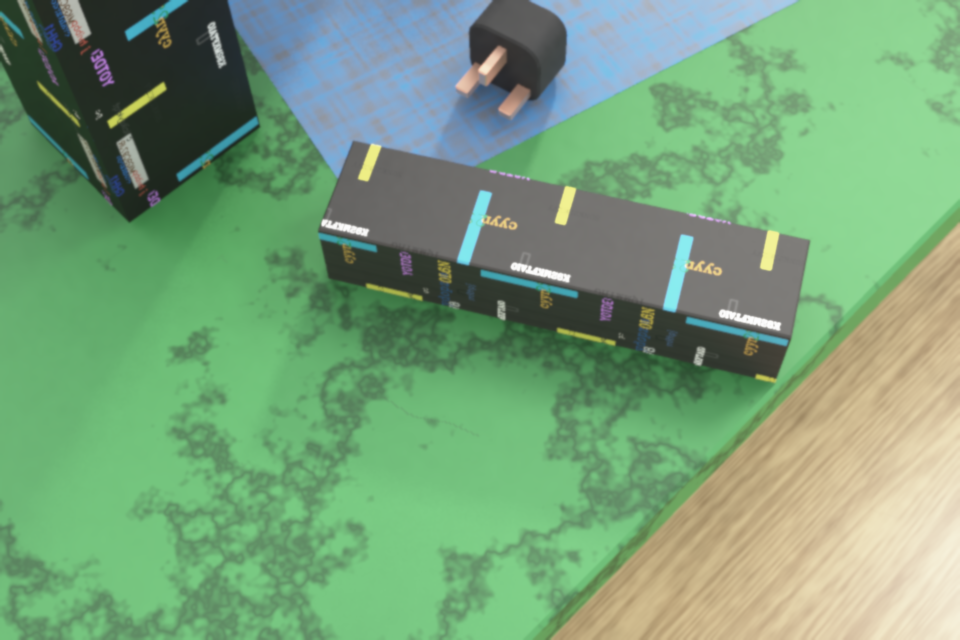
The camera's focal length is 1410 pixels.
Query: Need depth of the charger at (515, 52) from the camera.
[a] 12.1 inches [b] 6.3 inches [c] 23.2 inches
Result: c
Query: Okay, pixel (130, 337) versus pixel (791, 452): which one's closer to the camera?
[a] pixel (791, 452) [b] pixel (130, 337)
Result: b
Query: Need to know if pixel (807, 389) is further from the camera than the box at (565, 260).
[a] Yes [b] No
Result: a
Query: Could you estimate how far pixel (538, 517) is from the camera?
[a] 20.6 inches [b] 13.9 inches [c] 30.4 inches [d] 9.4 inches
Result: a
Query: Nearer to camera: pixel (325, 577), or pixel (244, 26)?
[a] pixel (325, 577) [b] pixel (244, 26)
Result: a
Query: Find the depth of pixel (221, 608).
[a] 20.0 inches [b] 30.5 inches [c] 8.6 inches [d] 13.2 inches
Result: a
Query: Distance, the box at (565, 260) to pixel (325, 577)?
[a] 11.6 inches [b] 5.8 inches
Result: b
